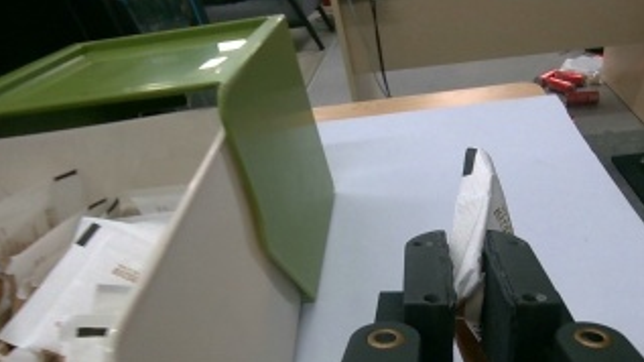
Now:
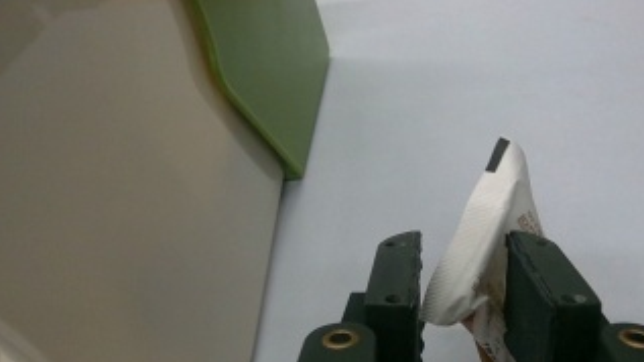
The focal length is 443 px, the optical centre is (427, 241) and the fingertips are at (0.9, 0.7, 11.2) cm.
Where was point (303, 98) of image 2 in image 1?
[316, 232]
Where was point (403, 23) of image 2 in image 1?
[393, 163]
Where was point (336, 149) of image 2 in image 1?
[341, 275]
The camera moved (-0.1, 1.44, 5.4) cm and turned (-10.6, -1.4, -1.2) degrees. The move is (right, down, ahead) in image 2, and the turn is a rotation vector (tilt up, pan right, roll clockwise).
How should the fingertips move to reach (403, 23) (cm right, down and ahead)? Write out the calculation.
Match in image 1: (393, 163)
Lens distortion: small
Corrected for the turn = (393, 163) rotated by (10.6, 1.4, 1.2) degrees = (405, 74)
Parallax in y = 74 - 23 = 51 px
Pixels from centre = 74 - 241 = -167 px
Depth = (focal length * move down - pixels from centre * move ahead) / parallax = (443 * 1.44 - (-167) * 5.4) / 51 = (637.92 - (-901.8)) / 51 = 1539.72 / 51 = 30.2 cm
Right of the camera ≈ -1.7 cm
Down from the camera ≈ -15.0 cm
Offset = (right, down, depth) - fingertips = (-1.7, -15.0, 30.2) - (0.9, 0.7, 11.2) = (-2.6, -15.7, 19.0) cm
Would the fingertips close on that exact spot? no
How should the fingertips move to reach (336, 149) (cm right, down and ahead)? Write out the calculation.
Match in image 1: (341, 275)
Lens distortion: small
Corrected for the turn = (341, 275) rotated by (10.6, 1.4, 1.2) degrees = (352, 191)
Parallax in y = 191 - 149 = 42 px
Pixels from centre = 191 - 241 = -50 px
Depth = (focal length * move down - pixels from centre * move ahead) / parallax = (443 * 1.44 - (-50) * 5.4) / 42 = (637.92 - (-270)) / 42 = 907.92 / 42 = 21.6 cm
Right of the camera = (x - centre x) * depth / focal length = (336 - 427) * 21.6 / 443 = -4.4 cm
Down from the camera = (y - centre y) * depth / focal length = (149 - 241) * 21.6 / 443 = -4.5 cm
Offset = (right, down, depth) - fingertips = (-4.4, -4.5, 21.6) - (0.9, 0.7, 11.2) = (-5.3, -5.2, 10.4) cm
Would the fingertips close on that exact spot? no
